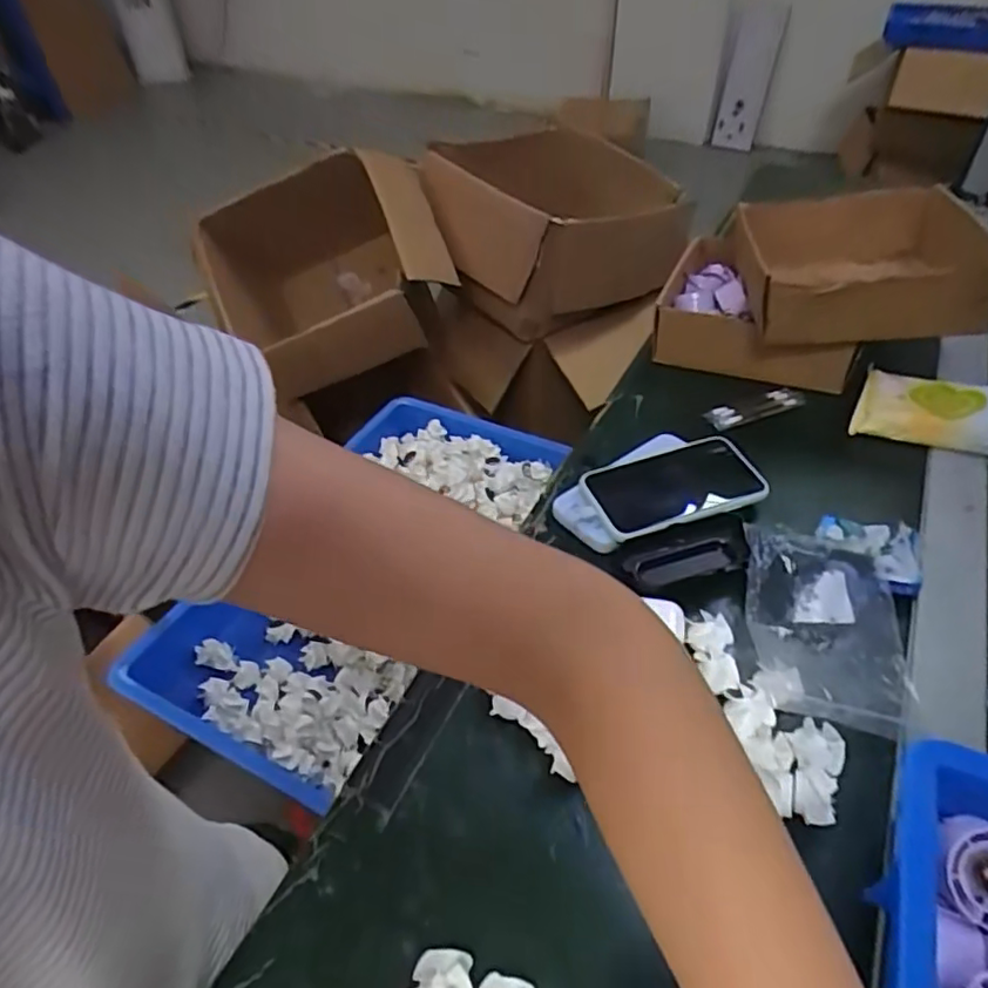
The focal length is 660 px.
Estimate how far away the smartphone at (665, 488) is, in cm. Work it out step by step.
Edges: (597, 510), (754, 464)
True size across the line of sight ≈ 14.2 cm
Apparent size = √((754 - 597)² + (510 - 464)²) = 164 px
Depth = focal length · true size / apparent size = 660 · 14.2 / 164 = 57.1 cm
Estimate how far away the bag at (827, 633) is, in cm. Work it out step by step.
Edges: (748, 526), (899, 739)
True size across the line of sight ≈ 18.7 cm
Apparent size = √((899 - 748)² + (739 - 526)²) = 261 px
Depth = focal length · true size / apparent size = 660 · 18.7 / 261 = 47.3 cm
